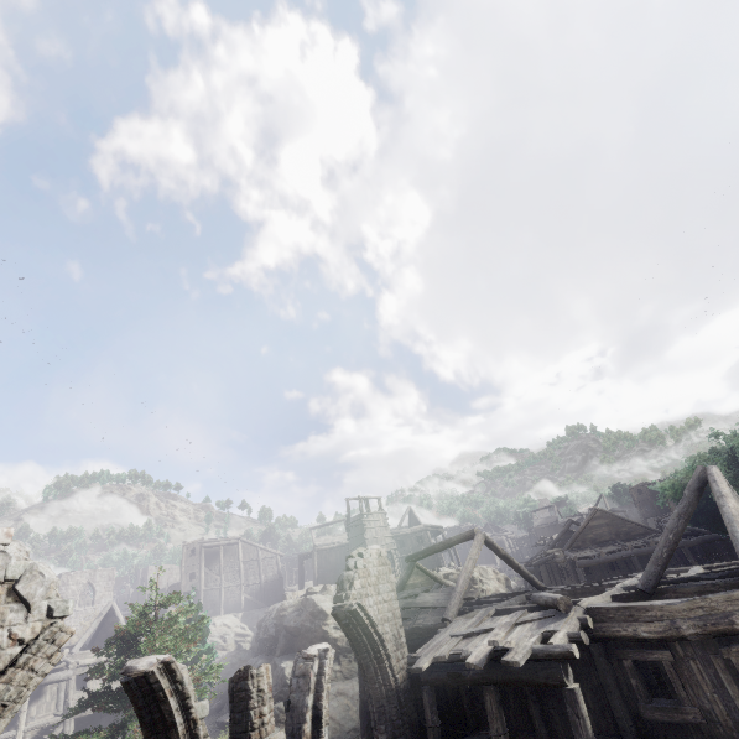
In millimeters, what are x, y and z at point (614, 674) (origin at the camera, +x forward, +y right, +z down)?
(10662, 6610, 8322)

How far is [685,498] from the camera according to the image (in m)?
13.5

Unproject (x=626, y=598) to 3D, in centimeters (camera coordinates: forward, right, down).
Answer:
(1289, 834, 754)

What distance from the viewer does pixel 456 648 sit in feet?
38.2

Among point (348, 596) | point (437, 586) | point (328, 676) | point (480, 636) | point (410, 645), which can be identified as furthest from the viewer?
point (437, 586)

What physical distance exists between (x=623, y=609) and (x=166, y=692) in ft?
37.4

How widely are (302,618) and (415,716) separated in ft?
57.4

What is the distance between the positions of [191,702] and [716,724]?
460 inches

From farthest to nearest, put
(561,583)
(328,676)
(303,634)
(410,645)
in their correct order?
(561,583)
(303,634)
(410,645)
(328,676)

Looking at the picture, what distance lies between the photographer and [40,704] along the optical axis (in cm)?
2413

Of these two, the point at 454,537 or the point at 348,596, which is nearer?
the point at 348,596

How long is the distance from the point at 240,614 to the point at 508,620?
4364cm

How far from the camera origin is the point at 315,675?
10.1 m

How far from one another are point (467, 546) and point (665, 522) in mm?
33091

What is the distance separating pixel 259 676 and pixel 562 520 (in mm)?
82253

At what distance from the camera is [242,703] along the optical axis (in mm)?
8392

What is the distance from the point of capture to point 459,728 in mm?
12989

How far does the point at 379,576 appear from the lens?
14.4m

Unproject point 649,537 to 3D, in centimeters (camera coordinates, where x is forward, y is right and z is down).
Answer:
(3504, 2451, 1507)

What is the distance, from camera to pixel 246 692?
8.48m

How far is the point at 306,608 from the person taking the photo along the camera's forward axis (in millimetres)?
28588

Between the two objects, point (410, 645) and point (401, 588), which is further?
point (401, 588)

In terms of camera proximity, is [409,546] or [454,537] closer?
[454,537]
